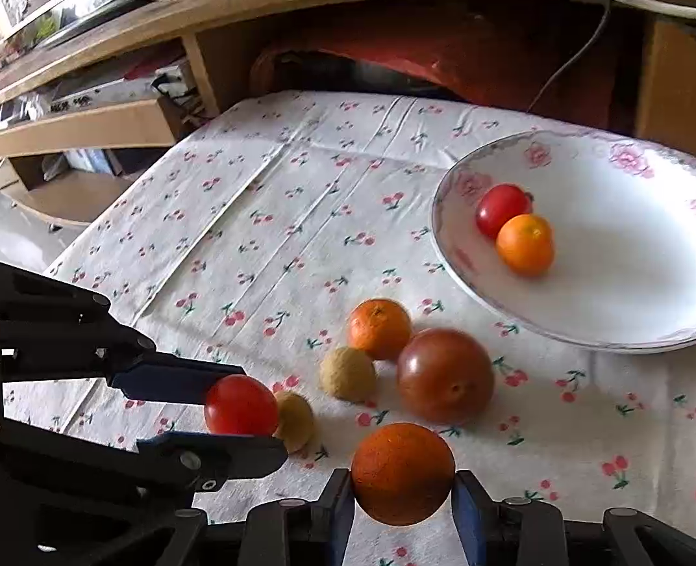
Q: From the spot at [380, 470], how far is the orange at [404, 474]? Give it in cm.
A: 0.7 cm
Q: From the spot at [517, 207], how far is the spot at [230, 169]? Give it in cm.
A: 24.7 cm
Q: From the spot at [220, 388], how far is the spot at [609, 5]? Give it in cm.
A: 29.9 cm
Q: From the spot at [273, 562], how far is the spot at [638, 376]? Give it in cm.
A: 19.7 cm
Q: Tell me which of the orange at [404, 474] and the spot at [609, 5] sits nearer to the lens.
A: the orange at [404, 474]
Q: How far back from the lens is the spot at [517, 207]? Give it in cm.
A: 24.9 cm
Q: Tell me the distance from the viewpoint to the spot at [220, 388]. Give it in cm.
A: 17.5 cm
